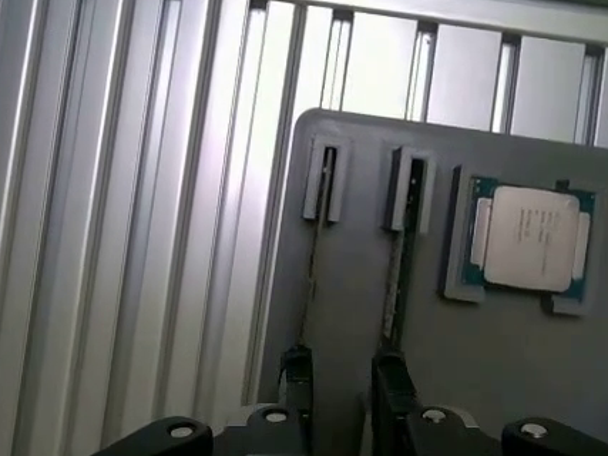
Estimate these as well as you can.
depth to the surface at [90, 379] (m) ... 0.254
depth to the surface at [94, 100] (m) ... 0.254
depth to the surface at [456, 308] (m) ... 0.250
depth to the surface at [425, 26] (m) ... 0.259
depth to the surface at [234, 77] (m) ... 0.256
depth to the surface at [352, 74] (m) ... 0.256
